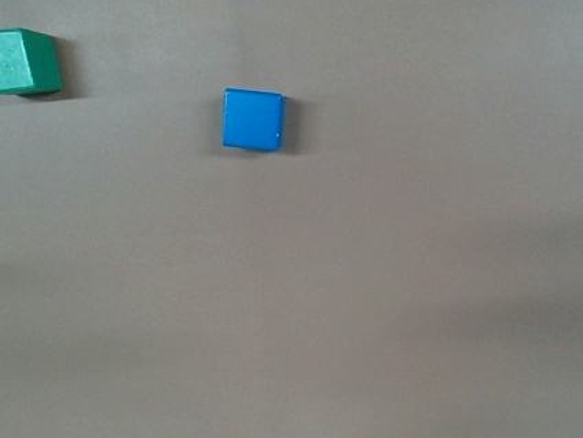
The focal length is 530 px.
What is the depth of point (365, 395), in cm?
58.6
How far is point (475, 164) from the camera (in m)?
0.52
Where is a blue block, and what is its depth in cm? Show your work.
Position in the image: (252, 112)
Edges: (252, 149), (255, 91)
Size in the image = √((255 - 252)² + (149 - 91)²) = 58 px
Actual size ≈ 4.9 cm
Depth = focal length × actual size / size in the image = 530 × 4.9 / 58 = 44.8 cm
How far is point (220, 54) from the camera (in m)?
0.49
